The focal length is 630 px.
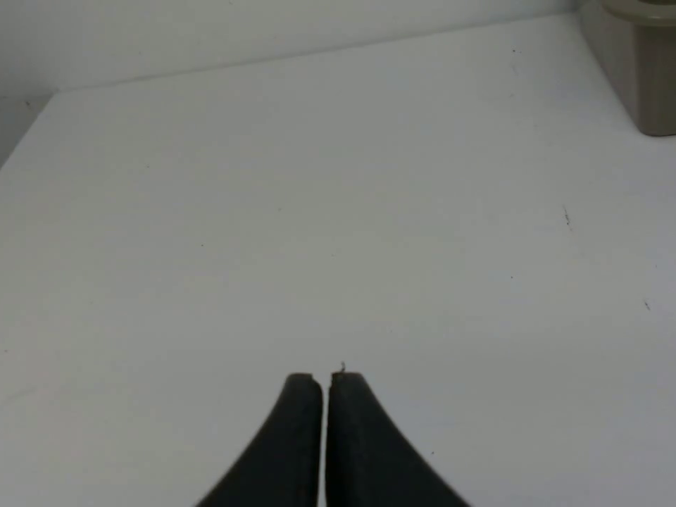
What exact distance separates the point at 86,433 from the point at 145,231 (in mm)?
144

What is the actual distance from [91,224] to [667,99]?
34.6 cm

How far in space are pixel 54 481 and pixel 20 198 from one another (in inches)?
9.50

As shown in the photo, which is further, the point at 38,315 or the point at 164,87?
the point at 164,87

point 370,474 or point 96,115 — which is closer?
point 370,474

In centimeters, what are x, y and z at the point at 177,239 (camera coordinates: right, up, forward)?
(-9.6, 0.9, 37.7)

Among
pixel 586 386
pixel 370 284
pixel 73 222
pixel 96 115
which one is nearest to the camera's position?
pixel 586 386

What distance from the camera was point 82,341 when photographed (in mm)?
323

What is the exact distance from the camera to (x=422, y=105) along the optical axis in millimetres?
456

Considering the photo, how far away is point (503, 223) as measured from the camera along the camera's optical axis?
0.35 m

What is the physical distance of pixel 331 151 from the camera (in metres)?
0.43

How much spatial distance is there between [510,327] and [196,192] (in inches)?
8.65

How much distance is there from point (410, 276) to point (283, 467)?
251 millimetres

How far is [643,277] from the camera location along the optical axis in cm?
30.7

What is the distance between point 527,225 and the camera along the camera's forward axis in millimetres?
346

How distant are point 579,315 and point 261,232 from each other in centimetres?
17.7

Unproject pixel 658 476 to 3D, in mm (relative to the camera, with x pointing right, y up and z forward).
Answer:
(115, -81, 235)

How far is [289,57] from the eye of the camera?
0.55m

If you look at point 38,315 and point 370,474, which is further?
point 38,315

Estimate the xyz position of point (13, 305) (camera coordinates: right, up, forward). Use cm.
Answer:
(-18.3, -3.0, 35.1)

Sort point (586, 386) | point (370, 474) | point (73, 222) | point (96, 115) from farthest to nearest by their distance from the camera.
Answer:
point (96, 115) → point (73, 222) → point (586, 386) → point (370, 474)

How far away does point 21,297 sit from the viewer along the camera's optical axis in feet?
1.17

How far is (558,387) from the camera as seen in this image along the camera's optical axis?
0.881 feet
